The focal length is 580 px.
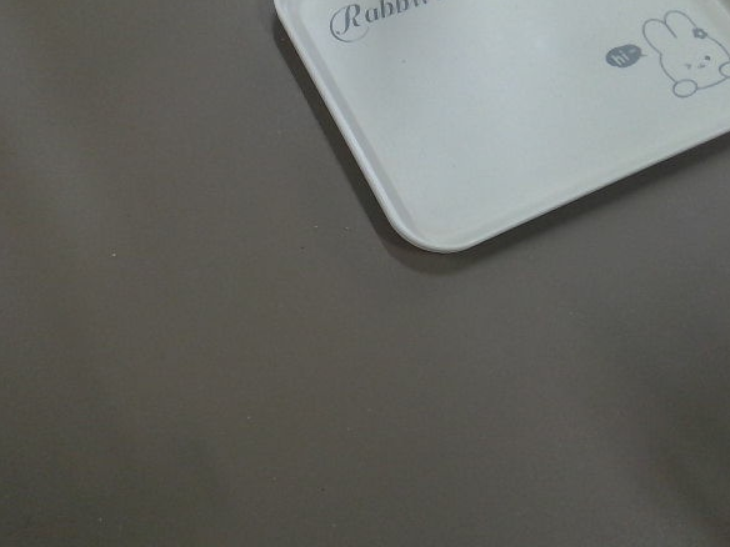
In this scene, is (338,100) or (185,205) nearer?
(185,205)

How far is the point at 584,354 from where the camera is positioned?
0.317m

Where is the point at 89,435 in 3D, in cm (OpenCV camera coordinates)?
(-13.3, 7.8, 27.9)

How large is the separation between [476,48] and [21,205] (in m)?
0.289

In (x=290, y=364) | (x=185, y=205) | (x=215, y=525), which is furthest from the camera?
(x=185, y=205)

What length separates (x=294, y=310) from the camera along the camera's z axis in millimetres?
310

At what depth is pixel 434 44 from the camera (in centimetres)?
37.6

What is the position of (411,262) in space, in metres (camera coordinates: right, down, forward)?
(0.026, -0.006, 0.325)

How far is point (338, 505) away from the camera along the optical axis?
280mm

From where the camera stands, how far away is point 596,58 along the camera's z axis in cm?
38.5

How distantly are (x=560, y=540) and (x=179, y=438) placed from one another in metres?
0.192

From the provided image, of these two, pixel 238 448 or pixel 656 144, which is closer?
pixel 238 448

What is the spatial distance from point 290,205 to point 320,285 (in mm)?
51

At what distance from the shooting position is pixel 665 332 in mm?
326

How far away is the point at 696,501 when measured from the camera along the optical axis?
11.68 inches

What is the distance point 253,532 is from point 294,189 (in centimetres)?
18.1

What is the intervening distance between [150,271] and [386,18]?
0.727 feet

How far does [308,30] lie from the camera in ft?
1.212

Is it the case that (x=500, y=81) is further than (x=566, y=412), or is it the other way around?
(x=500, y=81)

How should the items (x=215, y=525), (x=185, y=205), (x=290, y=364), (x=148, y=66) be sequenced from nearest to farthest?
1. (x=215, y=525)
2. (x=290, y=364)
3. (x=185, y=205)
4. (x=148, y=66)

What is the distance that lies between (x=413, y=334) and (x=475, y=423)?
2.20 inches

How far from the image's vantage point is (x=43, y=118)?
333 millimetres

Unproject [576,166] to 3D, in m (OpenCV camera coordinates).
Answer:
(0.129, -0.065, 0.355)
